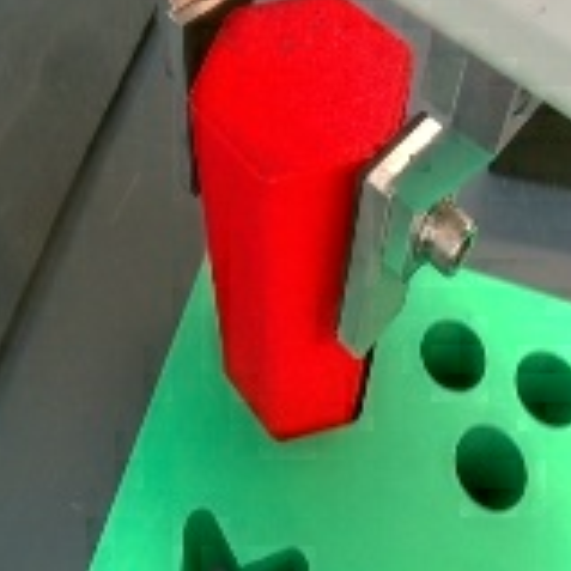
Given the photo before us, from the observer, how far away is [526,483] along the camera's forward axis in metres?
0.178

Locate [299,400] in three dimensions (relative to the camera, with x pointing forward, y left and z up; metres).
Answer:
(0.166, -0.004, -0.026)

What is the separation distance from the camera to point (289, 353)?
0.150 metres

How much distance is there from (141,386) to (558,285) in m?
0.197

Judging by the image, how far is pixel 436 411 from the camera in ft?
0.618

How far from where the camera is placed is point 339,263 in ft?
0.440

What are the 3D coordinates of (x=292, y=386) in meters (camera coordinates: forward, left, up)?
(0.160, -0.002, -0.022)

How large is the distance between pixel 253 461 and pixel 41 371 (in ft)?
0.406

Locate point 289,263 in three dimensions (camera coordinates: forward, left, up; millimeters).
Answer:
(129, -1, 3)

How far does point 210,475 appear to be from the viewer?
0.177 metres

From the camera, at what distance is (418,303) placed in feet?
0.681

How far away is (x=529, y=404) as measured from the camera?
0.212m

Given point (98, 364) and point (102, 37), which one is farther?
point (102, 37)

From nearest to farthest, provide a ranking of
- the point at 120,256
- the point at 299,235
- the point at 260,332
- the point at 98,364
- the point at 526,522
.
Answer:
the point at 299,235, the point at 260,332, the point at 526,522, the point at 98,364, the point at 120,256

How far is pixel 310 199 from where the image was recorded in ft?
0.386

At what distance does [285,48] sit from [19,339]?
0.615 ft

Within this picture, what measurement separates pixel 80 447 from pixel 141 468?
0.229 feet

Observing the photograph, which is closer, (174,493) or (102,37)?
(174,493)

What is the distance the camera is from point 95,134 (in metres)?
0.309

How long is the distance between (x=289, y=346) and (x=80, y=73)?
21.8 centimetres

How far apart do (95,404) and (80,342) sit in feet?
0.086

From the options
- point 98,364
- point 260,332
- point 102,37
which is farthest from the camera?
point 102,37

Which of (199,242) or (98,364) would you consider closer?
(98,364)
